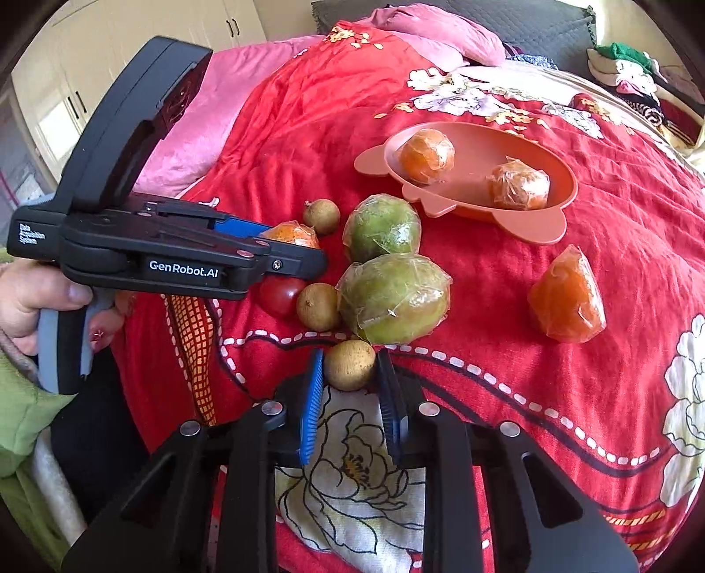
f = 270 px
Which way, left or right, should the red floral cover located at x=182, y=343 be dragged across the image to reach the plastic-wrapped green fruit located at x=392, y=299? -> right
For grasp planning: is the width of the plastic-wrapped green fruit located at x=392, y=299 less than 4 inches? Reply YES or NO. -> YES
